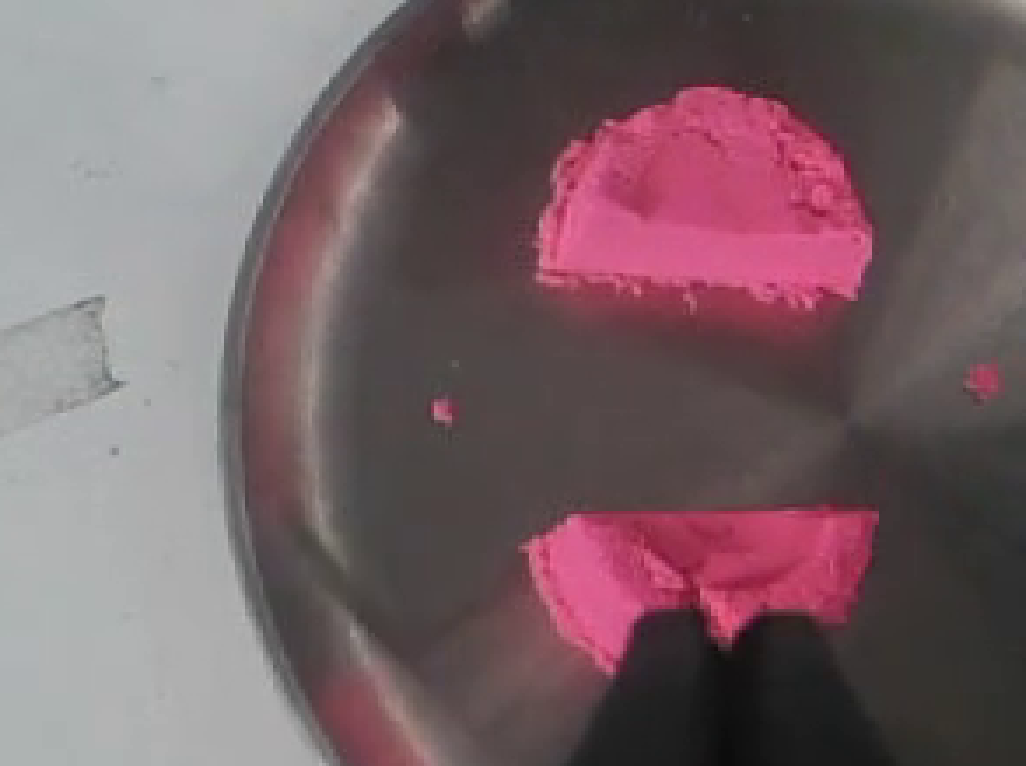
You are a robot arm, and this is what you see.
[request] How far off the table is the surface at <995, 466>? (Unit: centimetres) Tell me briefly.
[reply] Its height is 0.0 cm.
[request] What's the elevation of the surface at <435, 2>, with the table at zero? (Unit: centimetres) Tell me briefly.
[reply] Its height is 1.6 cm.
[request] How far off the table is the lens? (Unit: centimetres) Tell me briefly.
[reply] The camera is at 34.5 cm.
